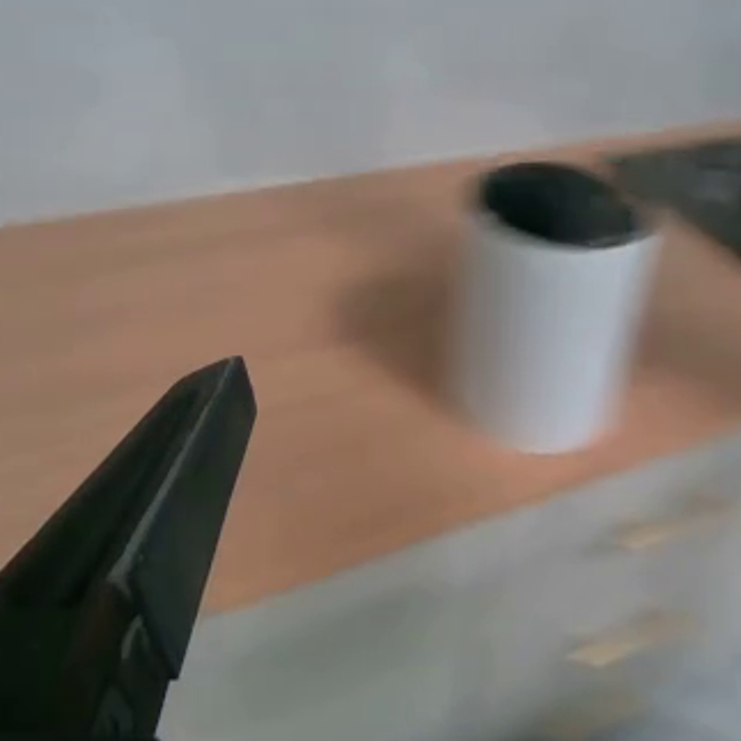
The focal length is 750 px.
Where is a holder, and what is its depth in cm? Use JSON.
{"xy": [544, 310], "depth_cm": 53.7}
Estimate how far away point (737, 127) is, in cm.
125.4
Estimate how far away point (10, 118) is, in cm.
78.3
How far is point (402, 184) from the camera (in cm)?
95.5
